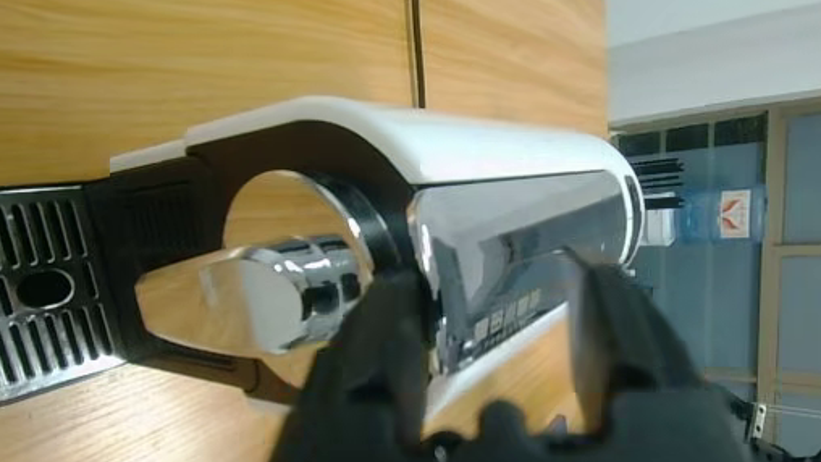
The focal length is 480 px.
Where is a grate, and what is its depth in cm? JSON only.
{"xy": [36, 331], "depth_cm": 19.5}
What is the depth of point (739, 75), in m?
1.837
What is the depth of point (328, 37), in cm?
34.8
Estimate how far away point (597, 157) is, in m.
0.224
